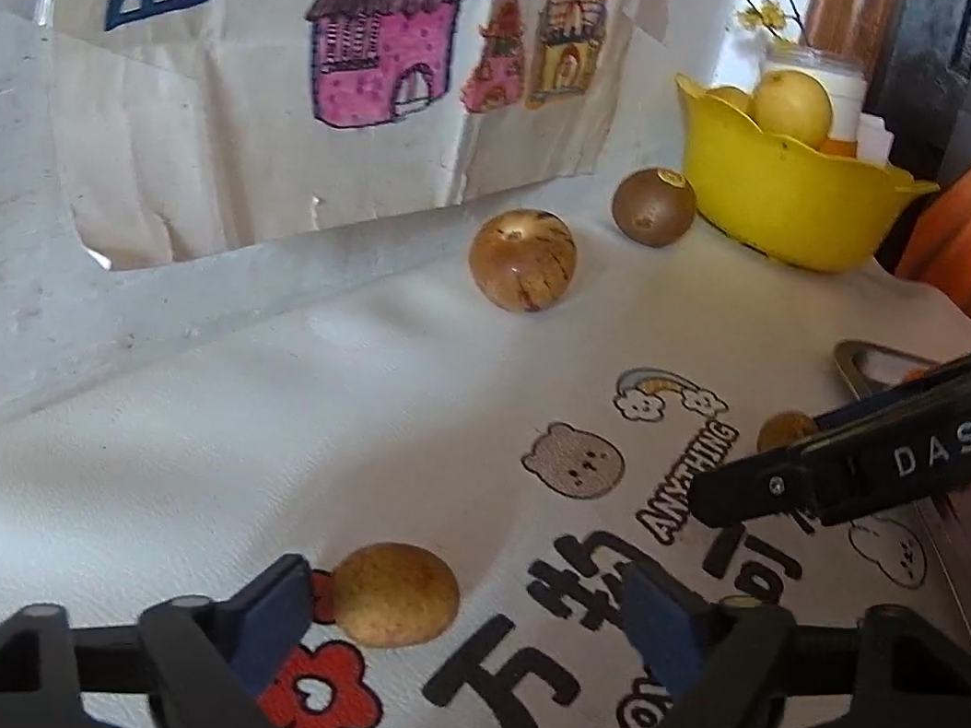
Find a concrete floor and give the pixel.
I don't see a concrete floor.
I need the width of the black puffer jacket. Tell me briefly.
I can't find the black puffer jacket in this picture.
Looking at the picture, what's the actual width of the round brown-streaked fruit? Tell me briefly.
Around 1.9 inches across.
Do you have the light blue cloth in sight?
No
